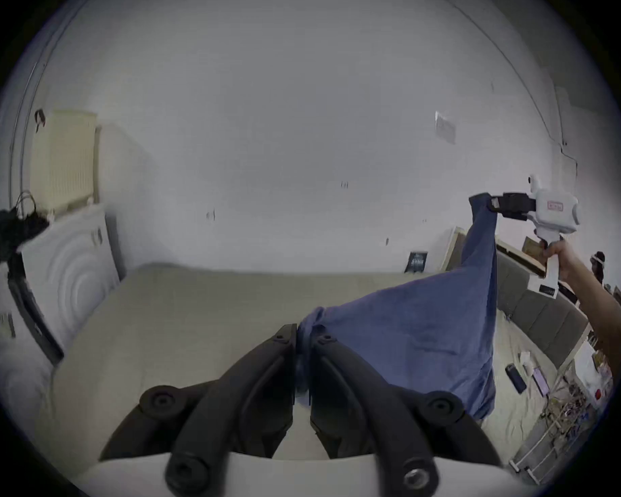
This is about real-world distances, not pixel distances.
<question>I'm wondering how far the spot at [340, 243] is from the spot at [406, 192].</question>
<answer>About 19 inches apart.</answer>
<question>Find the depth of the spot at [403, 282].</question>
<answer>41 inches from the camera.</answer>
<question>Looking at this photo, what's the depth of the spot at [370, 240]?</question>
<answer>The depth is 42 inches.</answer>
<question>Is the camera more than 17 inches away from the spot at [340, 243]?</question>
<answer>Yep</answer>
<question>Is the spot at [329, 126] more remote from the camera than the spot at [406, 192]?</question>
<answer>Nope</answer>
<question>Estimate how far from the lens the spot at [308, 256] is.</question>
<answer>Depth: 40 inches.</answer>
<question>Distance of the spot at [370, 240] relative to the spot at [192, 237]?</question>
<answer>Somewhere around 38 inches.</answer>
